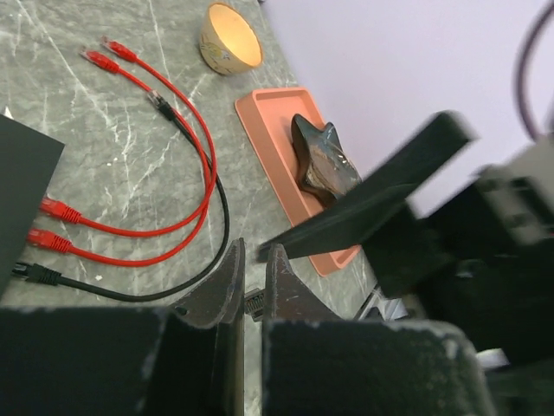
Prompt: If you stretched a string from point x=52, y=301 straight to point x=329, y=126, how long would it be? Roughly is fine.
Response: ~57cm

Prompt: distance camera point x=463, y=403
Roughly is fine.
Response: ~3cm

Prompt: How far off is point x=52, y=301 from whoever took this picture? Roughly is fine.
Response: ~28cm

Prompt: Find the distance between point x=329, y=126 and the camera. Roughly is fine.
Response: ~69cm

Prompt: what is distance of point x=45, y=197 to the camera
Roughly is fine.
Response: ~30cm

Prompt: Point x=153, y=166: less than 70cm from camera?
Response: yes

